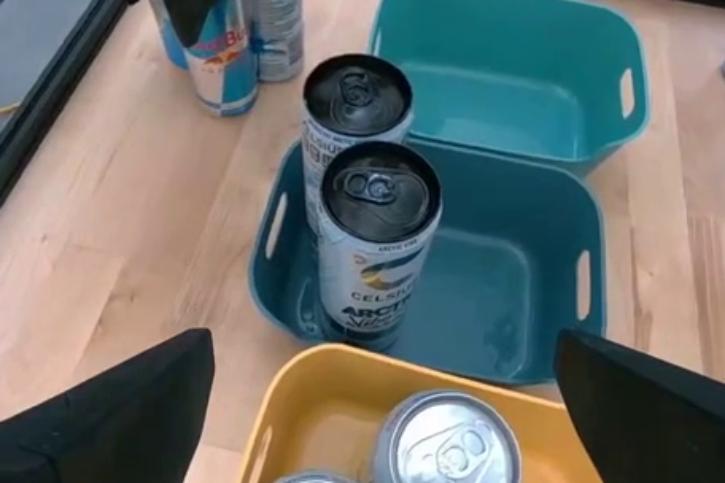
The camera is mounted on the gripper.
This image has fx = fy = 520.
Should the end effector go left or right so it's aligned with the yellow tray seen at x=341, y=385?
My answer: left.

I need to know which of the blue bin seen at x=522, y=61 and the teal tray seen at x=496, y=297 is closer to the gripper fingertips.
The teal tray is closer.

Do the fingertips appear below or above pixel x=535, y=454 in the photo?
In the photo, the fingertips are above pixel x=535, y=454.

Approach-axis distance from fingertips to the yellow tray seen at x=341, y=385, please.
16.8 centimetres forward.

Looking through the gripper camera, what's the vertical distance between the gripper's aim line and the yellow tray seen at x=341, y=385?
Around 11.8 centimetres down, I think.

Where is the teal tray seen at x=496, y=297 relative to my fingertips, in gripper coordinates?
You'd move 9.8 centimetres right, 9.7 centimetres down and 24.9 centimetres forward.

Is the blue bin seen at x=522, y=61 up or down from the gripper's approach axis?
For pointing at the blue bin seen at x=522, y=61, the required vertical shift in the tool frame is up.

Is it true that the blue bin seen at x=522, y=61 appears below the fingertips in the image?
No.

